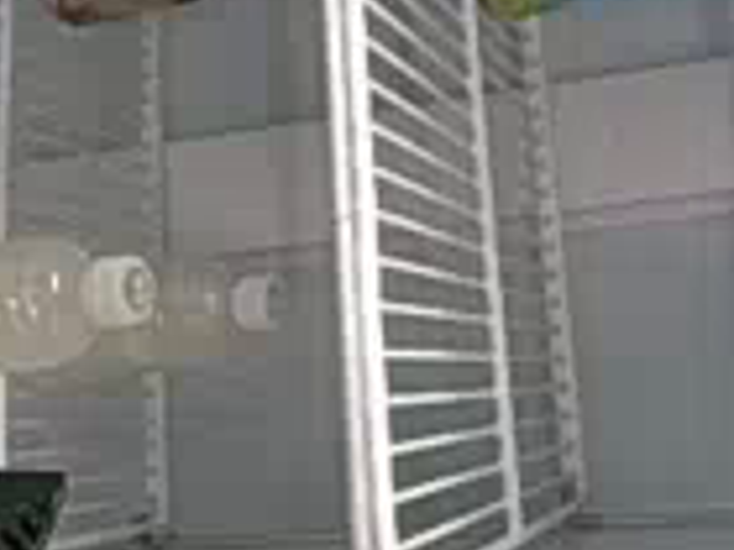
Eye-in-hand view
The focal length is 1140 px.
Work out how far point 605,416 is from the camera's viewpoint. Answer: 70.8 cm
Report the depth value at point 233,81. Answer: 81.5 cm
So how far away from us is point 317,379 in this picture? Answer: 77.0 cm
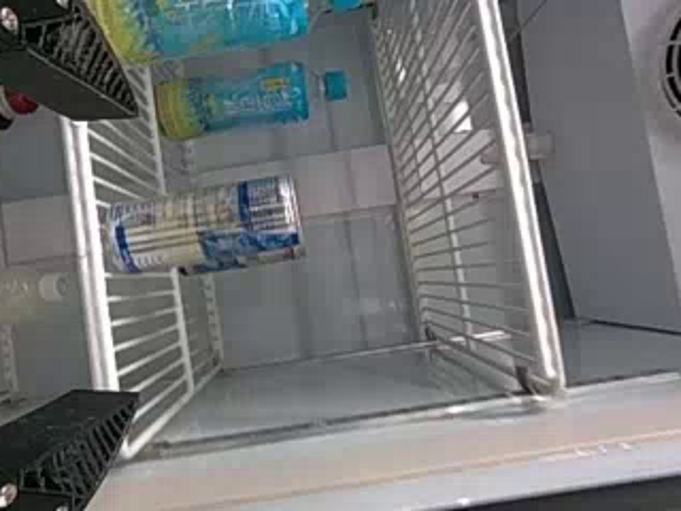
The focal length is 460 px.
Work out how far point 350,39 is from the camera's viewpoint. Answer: 66.2 cm
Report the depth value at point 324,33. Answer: 65.9 cm
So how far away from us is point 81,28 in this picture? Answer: 13.8 cm
